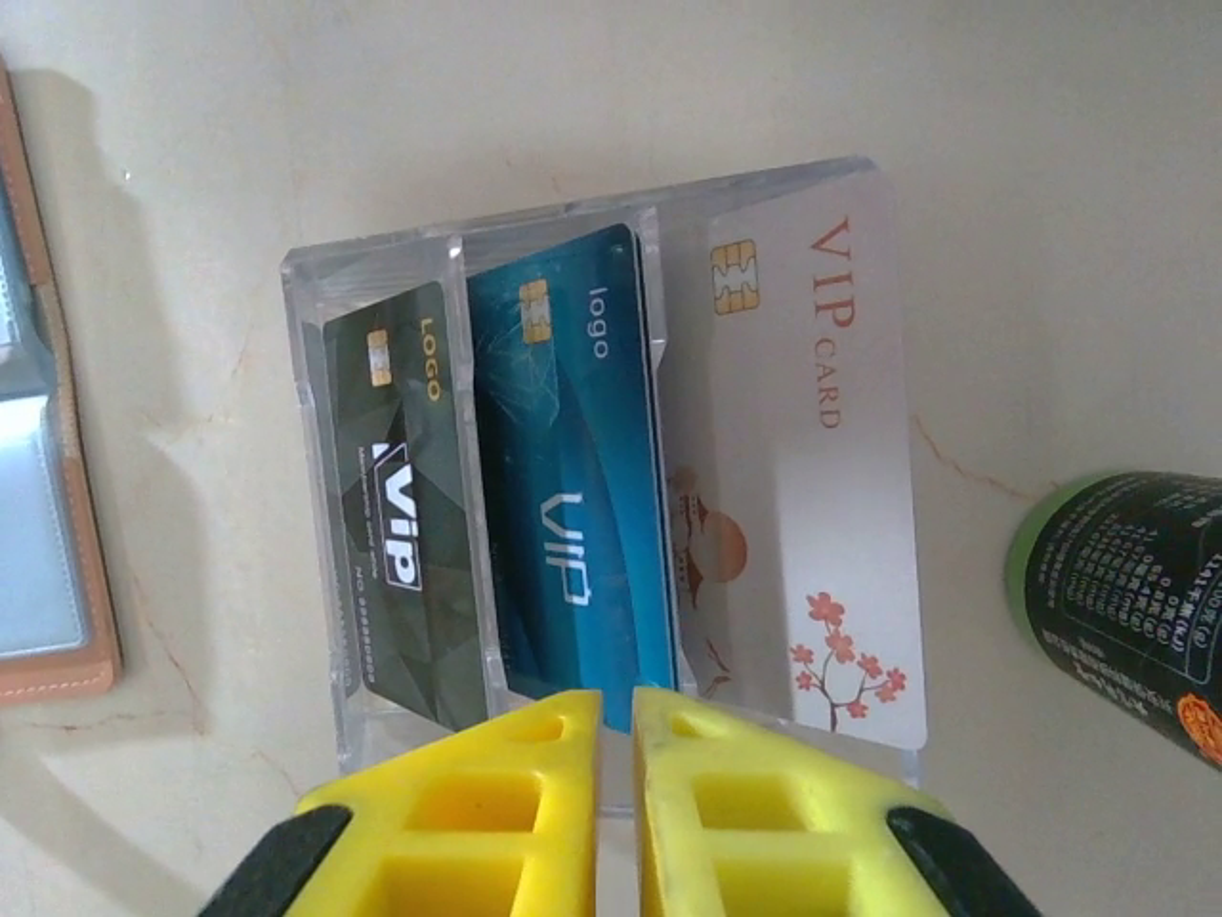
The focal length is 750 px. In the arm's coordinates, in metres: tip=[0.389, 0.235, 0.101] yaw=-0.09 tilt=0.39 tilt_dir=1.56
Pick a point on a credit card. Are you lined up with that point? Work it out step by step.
Credit card: at (396, 476)
Going straight down, the gripper lands at: (623, 642)
Gap right in the picture ≈ -0.045 m
Gap up in the picture ≈ 0.025 m
Picture right, in the arm's axes = (cos(yaw), sin(yaw)) = (cos(-0.09), sin(-0.09)) = (0.996, -0.090)
Picture up, in the arm's axes = (-sin(yaw), cos(yaw)) = (0.090, 0.996)
Move = gap right × picture right + gap up × picture up = -0.045 × (0.996, -0.090) + 0.025 × (0.090, 0.996) = (-0.043, 0.029) m
New position = tip + move = (0.389, 0.235) + (-0.043, 0.029) = (0.346, 0.264) m
Length of the move = √((-0.043)² + 0.029²) = 0.052 m
Lined up (within 0.02 m)? 0.052 ≥ 0.02, so no
